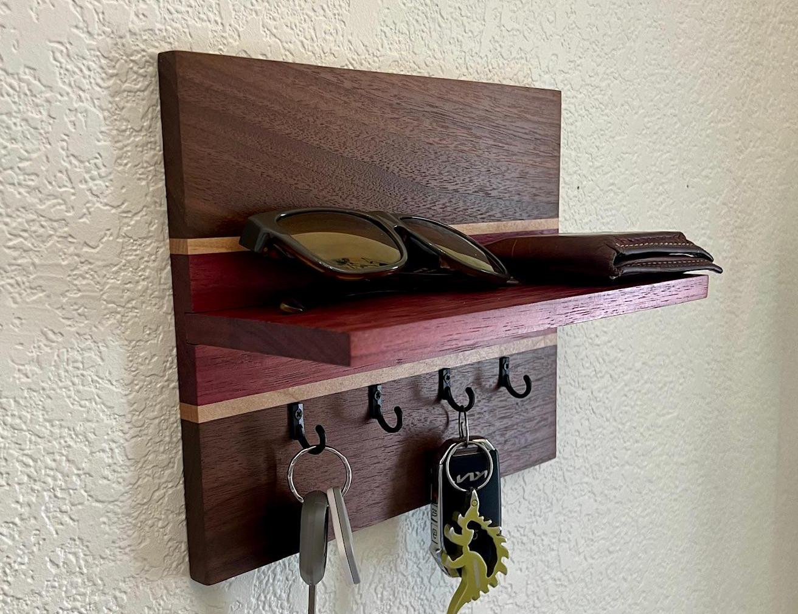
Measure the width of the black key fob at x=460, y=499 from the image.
3.8 cm
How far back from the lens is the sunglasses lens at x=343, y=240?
59.5 cm
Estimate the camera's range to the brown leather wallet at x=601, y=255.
64.6 cm
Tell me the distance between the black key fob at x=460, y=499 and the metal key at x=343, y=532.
9.6 cm
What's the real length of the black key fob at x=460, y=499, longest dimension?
7.7 cm
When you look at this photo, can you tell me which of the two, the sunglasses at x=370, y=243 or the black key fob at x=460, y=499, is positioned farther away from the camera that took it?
the black key fob
